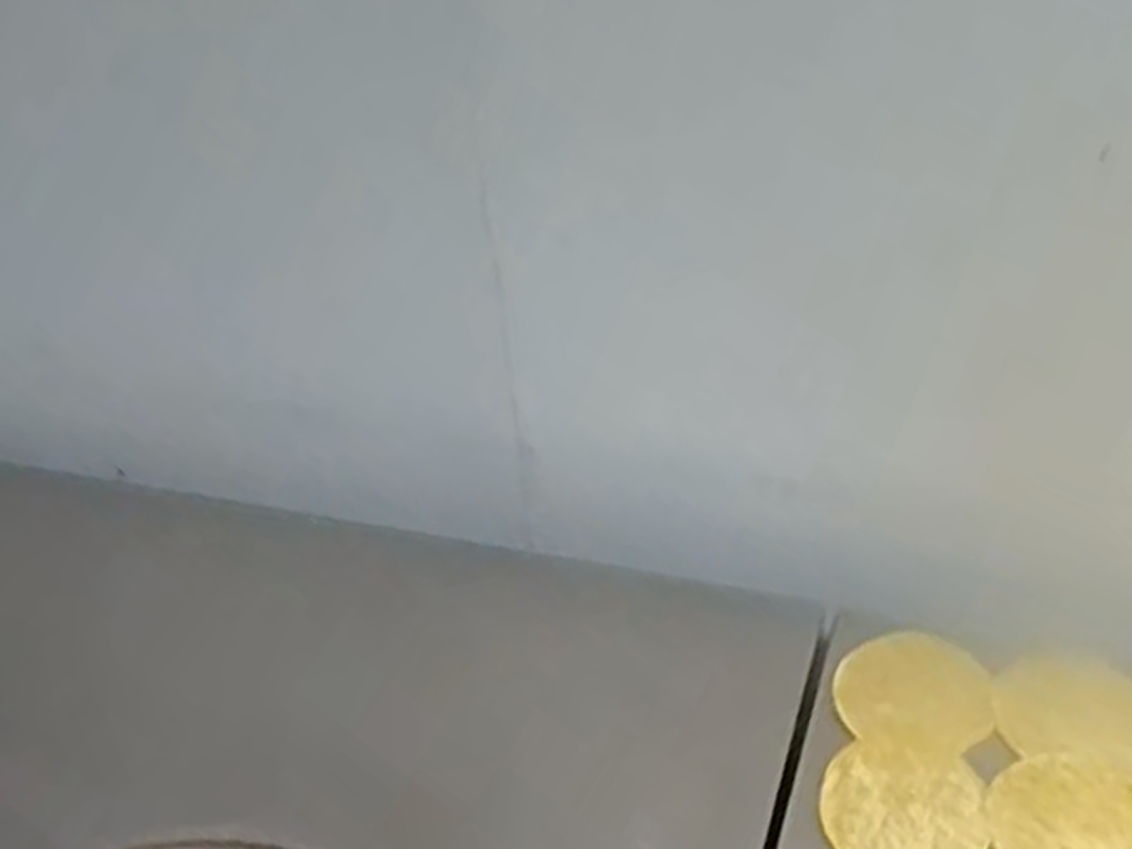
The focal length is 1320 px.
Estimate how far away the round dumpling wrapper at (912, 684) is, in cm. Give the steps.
Edge pixels: (830, 692), (992, 692)
Physical span ≈ 8.5 cm
Span in the image = 992 - 830 = 162 px
Distance from the camera = focal length * physical span / span in the image = 1320 * 8.5 / 162 = 69.3 cm
